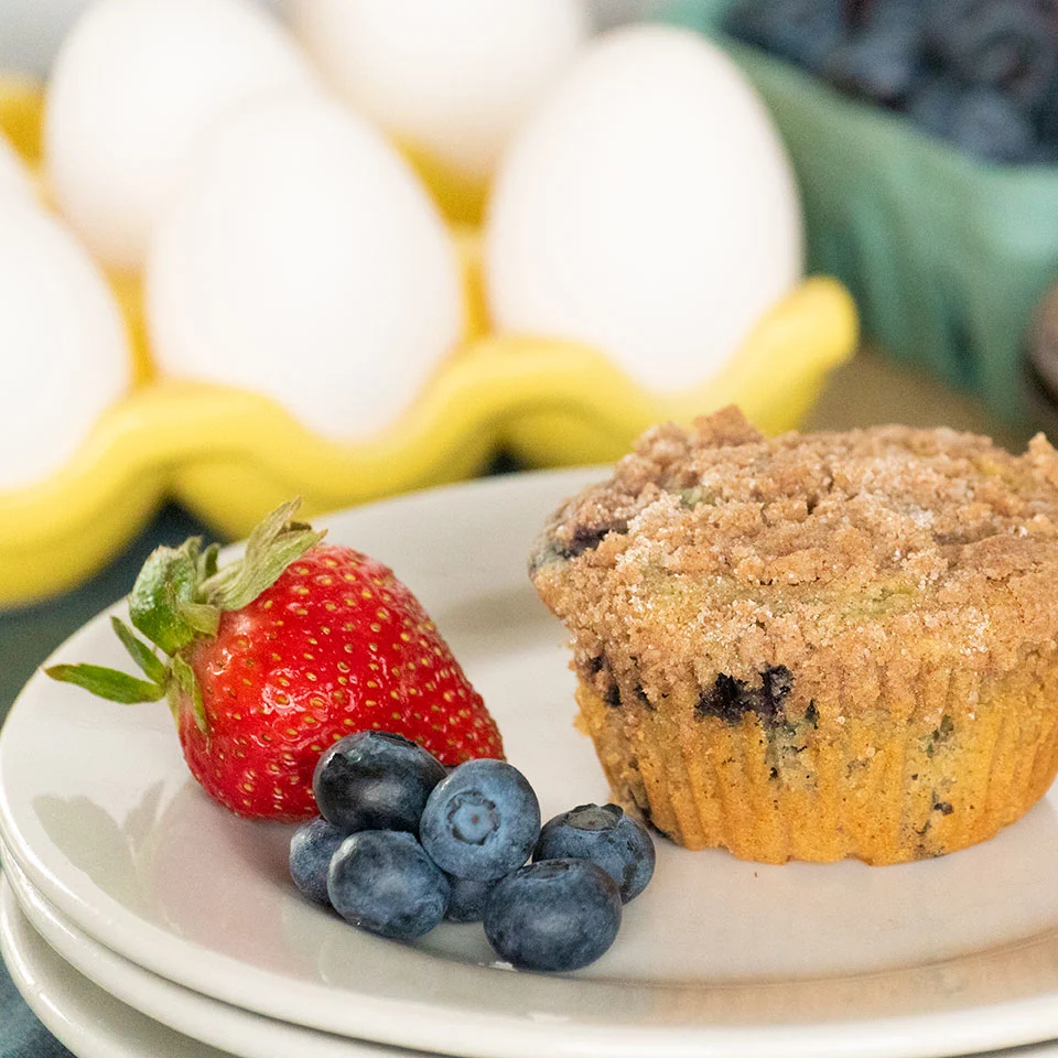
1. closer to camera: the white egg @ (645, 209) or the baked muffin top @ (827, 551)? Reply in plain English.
Looks like the baked muffin top.
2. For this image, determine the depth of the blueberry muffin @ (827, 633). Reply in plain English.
The depth is 31.1cm.
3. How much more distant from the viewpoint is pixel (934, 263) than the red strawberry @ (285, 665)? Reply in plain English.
17.3cm behind.
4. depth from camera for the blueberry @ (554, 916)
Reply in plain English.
29.3cm.
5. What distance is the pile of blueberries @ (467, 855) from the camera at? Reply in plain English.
29.7cm or so.
